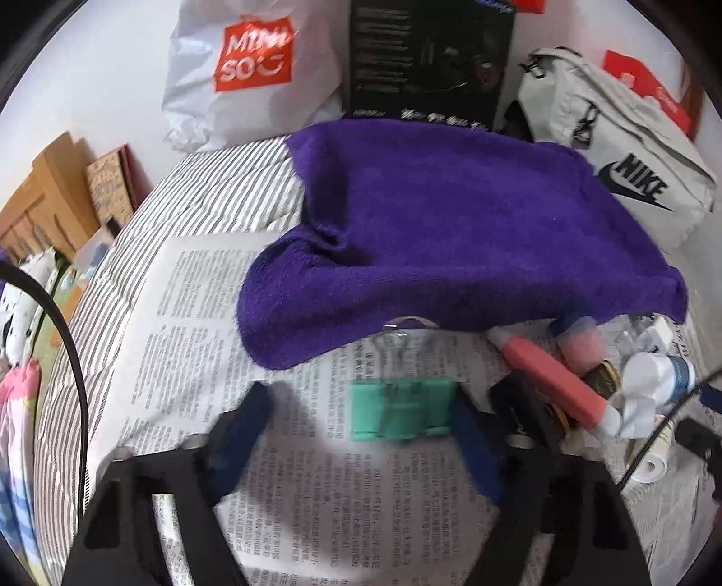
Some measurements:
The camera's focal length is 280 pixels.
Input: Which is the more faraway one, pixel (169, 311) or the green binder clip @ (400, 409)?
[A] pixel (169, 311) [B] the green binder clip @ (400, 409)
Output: A
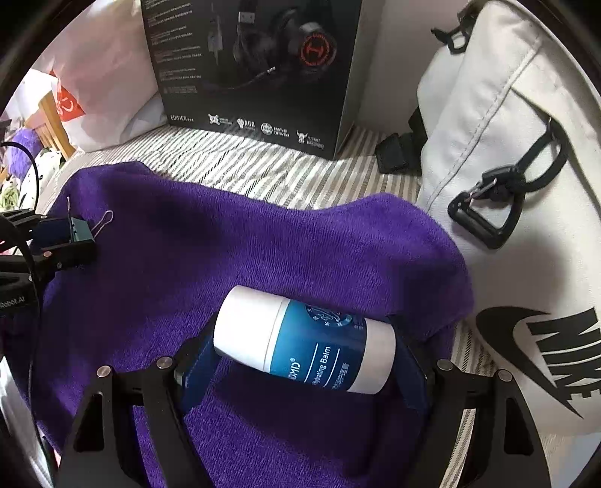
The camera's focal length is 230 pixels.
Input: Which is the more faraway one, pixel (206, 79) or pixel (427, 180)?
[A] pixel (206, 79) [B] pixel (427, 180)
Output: A
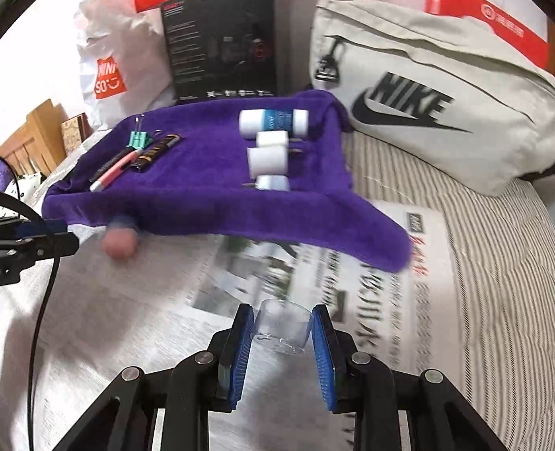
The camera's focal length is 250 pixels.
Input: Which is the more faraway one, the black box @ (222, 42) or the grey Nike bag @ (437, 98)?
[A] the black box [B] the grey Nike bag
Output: A
